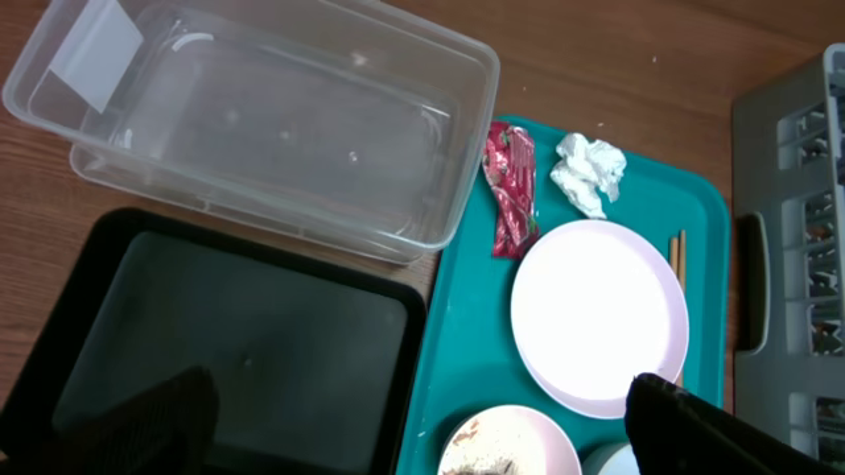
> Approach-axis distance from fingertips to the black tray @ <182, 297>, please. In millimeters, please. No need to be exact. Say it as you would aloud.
two hundred thirty-four millimetres
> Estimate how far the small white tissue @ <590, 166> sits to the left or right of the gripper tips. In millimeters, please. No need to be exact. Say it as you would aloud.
right by one hundred sixty-seven millimetres
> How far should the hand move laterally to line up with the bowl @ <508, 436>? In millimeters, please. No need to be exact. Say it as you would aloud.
right by seventy-six millimetres
